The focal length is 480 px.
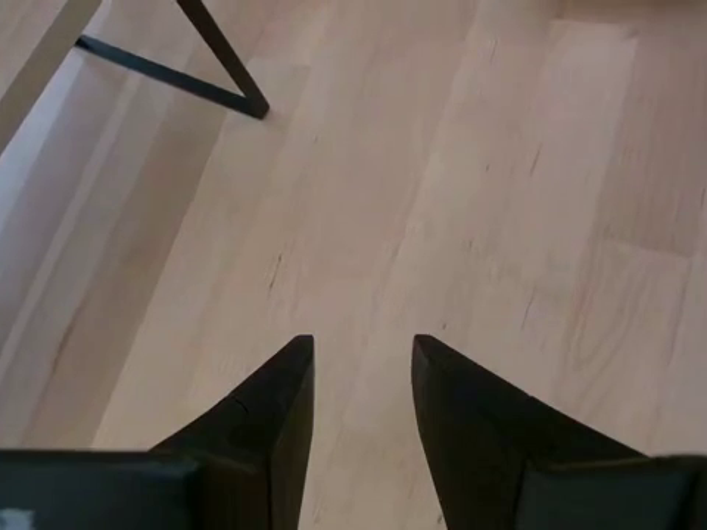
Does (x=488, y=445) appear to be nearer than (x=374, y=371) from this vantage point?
Yes

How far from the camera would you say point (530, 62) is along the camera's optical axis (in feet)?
0.966

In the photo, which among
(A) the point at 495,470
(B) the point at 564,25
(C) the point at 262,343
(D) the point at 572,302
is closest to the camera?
(A) the point at 495,470

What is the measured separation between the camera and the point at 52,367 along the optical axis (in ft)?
0.960

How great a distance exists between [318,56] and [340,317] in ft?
0.587

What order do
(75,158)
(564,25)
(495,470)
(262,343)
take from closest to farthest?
(495,470) → (262,343) → (564,25) → (75,158)

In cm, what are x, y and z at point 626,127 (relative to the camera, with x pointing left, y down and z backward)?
(-15.0, -7.6, -27.4)

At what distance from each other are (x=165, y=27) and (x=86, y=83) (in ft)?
0.247

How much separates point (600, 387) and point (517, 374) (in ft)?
0.125

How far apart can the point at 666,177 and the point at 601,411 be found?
0.128 meters

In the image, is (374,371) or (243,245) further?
(243,245)

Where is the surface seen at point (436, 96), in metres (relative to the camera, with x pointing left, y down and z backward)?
(-0.051, -0.104, -0.299)

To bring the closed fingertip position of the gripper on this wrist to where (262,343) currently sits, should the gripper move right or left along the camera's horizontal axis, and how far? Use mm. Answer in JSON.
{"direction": "left", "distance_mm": 55}

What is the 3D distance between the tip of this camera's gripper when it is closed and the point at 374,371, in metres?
0.155

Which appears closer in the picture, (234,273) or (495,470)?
(495,470)

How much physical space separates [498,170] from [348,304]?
115 millimetres

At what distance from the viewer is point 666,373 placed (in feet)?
0.782

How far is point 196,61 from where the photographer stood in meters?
0.340

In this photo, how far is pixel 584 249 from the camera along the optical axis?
0.260 metres

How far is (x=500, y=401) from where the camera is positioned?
0.075 metres

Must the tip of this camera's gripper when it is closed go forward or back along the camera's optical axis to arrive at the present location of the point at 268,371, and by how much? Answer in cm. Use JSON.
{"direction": "back", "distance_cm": 2.7}

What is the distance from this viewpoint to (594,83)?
284mm

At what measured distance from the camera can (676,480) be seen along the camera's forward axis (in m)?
0.039

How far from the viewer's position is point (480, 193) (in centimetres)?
27.8

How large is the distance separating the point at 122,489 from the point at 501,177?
0.272 metres

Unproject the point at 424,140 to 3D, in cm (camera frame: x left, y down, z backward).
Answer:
(-4.2, -7.5, -29.2)

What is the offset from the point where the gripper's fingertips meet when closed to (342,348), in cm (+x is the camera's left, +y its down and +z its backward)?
(0.8, 2.6, -15.7)
